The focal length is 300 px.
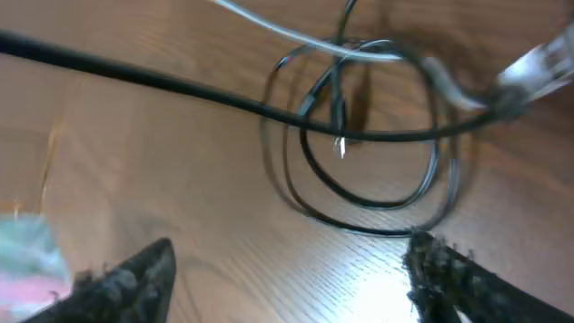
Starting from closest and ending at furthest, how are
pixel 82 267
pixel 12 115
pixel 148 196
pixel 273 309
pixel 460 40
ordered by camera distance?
pixel 460 40 < pixel 273 309 < pixel 148 196 < pixel 82 267 < pixel 12 115

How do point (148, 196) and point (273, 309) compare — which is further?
point (148, 196)

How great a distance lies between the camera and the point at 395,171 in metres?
0.202

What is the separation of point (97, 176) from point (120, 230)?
138mm

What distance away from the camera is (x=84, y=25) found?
65.4cm

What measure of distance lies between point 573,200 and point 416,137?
83 mm

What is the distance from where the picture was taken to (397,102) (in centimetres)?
20.5

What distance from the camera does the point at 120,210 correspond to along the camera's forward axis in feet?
1.505

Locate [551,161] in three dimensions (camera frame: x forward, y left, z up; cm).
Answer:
(15.3, -13.8, 0.0)

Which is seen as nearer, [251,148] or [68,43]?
[251,148]

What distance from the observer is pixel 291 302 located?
0.245m

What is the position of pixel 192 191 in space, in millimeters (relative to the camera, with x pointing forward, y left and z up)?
(345, 111, -36)

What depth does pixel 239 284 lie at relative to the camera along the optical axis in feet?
0.933

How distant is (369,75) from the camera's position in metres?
0.220

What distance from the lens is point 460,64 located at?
183 mm

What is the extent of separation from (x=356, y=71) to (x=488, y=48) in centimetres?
8.4

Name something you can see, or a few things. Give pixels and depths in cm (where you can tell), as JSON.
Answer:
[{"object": "black cable", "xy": [369, 203]}, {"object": "table", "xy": [178, 181], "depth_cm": 36.4}, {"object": "smeared pale plug", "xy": [539, 65], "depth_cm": 16.0}]

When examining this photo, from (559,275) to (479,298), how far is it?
125 millimetres
